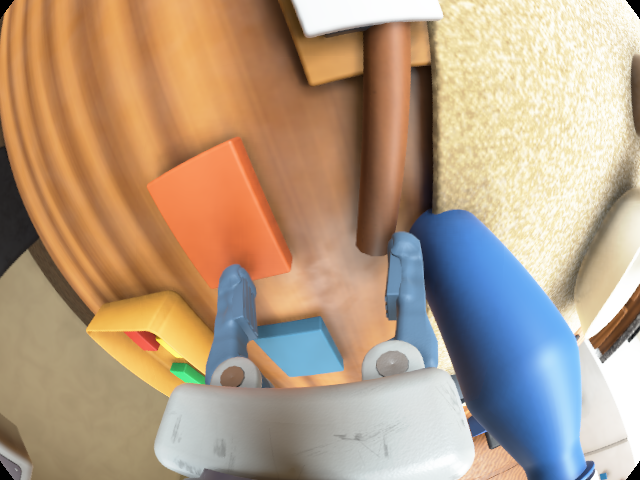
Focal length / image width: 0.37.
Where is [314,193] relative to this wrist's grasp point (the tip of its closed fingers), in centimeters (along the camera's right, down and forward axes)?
(-0.1, -3.8, 0.2)

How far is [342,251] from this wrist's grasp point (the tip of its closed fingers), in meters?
0.028

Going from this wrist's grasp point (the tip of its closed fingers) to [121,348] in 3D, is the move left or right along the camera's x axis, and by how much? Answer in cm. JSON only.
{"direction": "left", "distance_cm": 24.0}

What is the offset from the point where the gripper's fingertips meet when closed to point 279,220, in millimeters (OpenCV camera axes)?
(-22, -25, 10)

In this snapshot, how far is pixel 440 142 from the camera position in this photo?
9.6 centimetres

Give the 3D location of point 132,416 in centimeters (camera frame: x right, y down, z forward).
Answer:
(-259.7, 244.5, 182.2)

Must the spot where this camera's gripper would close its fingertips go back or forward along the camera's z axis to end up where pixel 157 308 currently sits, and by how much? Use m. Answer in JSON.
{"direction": "forward", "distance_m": 0.022}

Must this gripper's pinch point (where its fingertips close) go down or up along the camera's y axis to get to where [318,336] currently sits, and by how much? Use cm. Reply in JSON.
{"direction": "down", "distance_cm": 6.1}

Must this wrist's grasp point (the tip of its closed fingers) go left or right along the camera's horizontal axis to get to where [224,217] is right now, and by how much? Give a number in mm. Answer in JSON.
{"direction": "left", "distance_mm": 48}

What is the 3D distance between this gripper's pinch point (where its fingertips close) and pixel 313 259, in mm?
26

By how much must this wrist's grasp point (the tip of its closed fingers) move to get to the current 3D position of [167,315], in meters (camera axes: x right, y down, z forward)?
(-0.114, 0.044, 0.023)

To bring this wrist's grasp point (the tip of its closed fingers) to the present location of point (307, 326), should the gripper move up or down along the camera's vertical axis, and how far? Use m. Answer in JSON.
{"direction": "down", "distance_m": 0.053}

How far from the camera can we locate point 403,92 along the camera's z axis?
0.080 m

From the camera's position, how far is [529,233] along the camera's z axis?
0.124 metres

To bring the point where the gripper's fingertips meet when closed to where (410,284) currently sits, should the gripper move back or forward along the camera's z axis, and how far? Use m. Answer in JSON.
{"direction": "back", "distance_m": 0.039}

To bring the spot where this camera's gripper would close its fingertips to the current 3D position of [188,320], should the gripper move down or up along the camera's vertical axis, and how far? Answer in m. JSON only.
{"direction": "down", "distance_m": 0.053}

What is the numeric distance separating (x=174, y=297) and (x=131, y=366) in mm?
166

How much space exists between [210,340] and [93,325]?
0.460 feet

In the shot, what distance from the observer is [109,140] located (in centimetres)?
9.7
